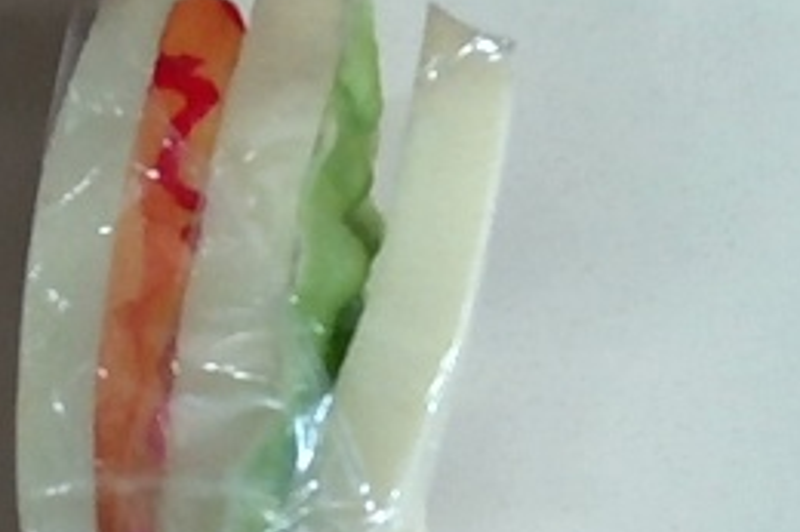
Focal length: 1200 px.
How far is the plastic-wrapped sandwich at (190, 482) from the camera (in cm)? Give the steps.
Physical size ≈ 4.4 cm
Edges: (20, 448), (421, 530)
Size in pixels = sqrt((421 - 20)^2 + (530 - 448)^2) = 409 px
Depth = focal length * physical size / size in pixels = 1200 * 4.4 / 409 = 12.9 cm
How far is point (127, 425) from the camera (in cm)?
12.5
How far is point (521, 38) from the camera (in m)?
0.224
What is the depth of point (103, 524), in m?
0.124
